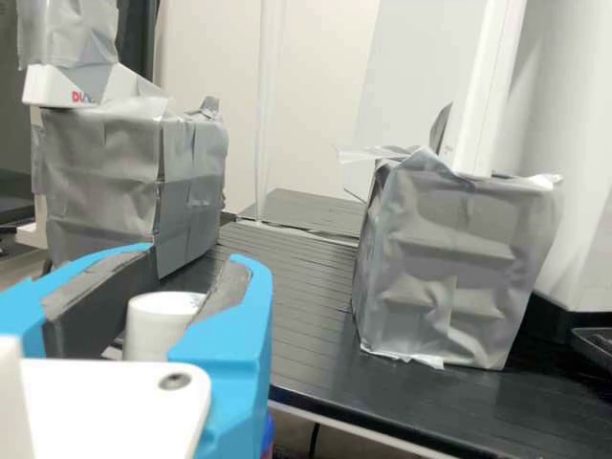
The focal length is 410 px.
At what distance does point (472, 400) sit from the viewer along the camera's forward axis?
0.718 ft

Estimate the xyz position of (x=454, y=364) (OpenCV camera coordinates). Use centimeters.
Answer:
(8.6, 8.1, 25.0)

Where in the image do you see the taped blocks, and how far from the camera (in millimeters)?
(450,267), 236 millimeters

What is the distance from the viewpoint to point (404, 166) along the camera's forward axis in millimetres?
222

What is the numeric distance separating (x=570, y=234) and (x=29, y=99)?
0.330m

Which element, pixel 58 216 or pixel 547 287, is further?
pixel 58 216

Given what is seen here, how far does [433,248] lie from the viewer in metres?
0.233

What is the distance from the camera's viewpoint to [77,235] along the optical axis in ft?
0.947

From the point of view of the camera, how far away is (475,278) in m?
0.237

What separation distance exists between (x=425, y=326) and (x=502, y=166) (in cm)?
13.4

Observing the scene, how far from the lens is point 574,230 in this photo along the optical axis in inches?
9.60

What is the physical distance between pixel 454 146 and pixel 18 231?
1.051ft

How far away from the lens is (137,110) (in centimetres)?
26.1

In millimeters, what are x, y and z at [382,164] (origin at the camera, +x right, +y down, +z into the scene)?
(44, -39, 249)

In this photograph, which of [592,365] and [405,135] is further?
[405,135]

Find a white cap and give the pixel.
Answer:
(157,320)

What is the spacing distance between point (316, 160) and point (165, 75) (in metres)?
0.455

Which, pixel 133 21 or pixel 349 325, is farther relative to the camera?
pixel 133 21

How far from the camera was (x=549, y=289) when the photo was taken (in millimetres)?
257
